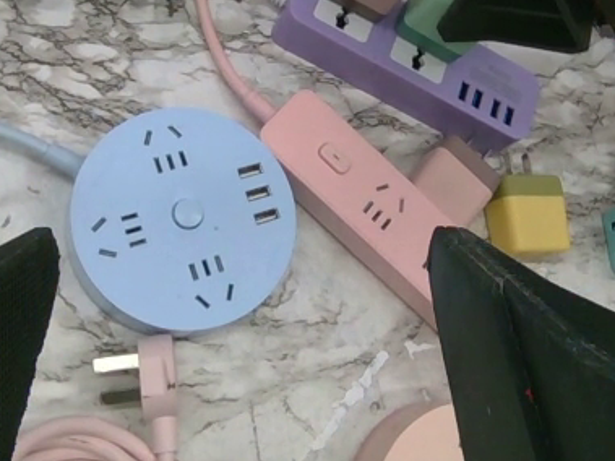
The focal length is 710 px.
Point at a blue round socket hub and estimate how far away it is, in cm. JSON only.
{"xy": [182, 202], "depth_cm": 33.1}
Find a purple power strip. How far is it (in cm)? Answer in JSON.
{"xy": [469, 96], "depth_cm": 40.5}
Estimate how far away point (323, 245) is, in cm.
37.9
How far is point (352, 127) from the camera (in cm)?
40.8
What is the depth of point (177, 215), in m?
0.328
